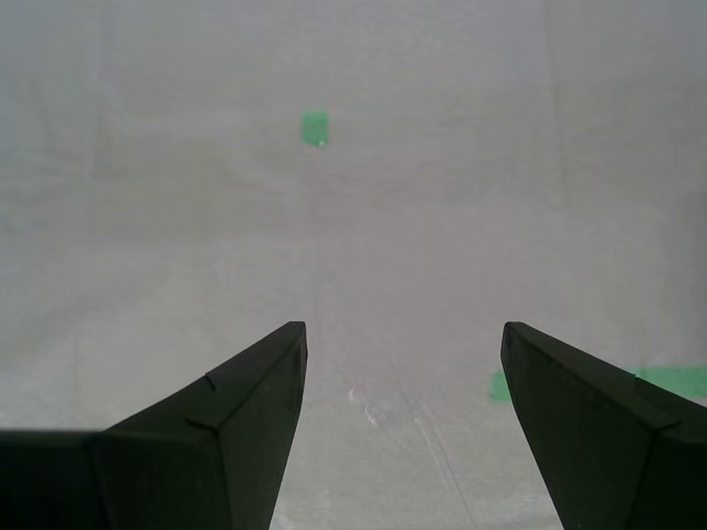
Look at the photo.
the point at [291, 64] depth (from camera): 0.327 m
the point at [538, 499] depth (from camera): 0.260 m
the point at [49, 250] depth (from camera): 0.312 m
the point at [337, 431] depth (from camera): 0.275 m
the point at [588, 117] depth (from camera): 0.302 m
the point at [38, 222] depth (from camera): 0.316 m
